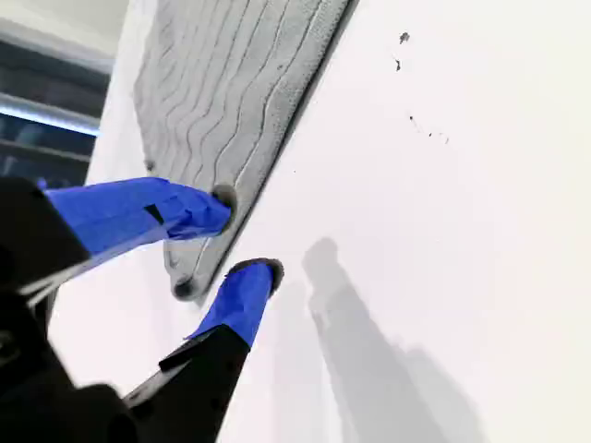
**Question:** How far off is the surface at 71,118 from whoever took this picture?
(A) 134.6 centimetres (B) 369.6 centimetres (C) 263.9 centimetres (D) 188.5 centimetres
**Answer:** A

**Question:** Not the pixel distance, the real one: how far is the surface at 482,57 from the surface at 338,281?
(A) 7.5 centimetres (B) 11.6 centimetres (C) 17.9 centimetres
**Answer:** A

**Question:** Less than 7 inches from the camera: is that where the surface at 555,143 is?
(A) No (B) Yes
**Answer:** B

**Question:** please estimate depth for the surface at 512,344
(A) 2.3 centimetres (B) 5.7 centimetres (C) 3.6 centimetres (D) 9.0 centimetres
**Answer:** D

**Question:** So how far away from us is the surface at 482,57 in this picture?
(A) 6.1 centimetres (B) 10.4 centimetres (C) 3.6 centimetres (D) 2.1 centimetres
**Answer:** B

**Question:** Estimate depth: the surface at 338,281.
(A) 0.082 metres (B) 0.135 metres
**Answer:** B

